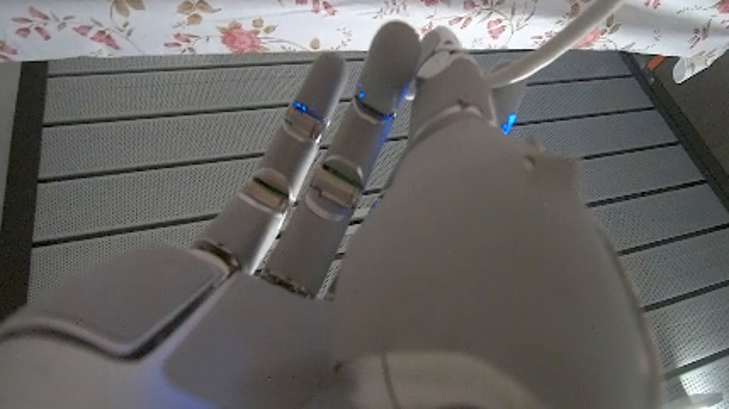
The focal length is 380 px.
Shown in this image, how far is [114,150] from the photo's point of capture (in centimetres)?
123.9

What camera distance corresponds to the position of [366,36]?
610mm

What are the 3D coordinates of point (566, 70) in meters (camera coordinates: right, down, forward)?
(0.991, -0.605, 1.880)

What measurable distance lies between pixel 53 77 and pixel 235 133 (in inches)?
25.69

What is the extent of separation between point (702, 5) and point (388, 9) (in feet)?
1.969

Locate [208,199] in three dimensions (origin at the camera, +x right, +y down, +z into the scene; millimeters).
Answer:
(-511, -14, 1229)

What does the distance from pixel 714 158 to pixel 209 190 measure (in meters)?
2.134

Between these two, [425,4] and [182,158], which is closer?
[425,4]

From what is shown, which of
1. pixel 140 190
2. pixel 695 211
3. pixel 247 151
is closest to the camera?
pixel 140 190

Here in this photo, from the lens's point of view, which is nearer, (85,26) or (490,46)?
(85,26)

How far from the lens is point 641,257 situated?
1.470 meters

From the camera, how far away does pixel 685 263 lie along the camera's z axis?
1495 mm

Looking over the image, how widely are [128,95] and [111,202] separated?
395mm

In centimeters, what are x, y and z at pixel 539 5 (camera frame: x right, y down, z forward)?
(28.7, -30.0, 63.0)

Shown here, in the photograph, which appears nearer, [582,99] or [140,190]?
[140,190]

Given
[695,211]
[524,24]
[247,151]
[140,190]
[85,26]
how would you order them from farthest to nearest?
[695,211] → [247,151] → [140,190] → [524,24] → [85,26]

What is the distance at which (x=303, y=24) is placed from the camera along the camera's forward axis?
1.845 ft

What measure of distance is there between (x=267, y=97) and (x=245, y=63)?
0.182 meters

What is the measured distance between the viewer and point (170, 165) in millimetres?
1253

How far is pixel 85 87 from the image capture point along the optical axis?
1327 millimetres

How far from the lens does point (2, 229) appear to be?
3.488 feet

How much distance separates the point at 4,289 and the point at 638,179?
2267 millimetres

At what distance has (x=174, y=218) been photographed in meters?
1.183
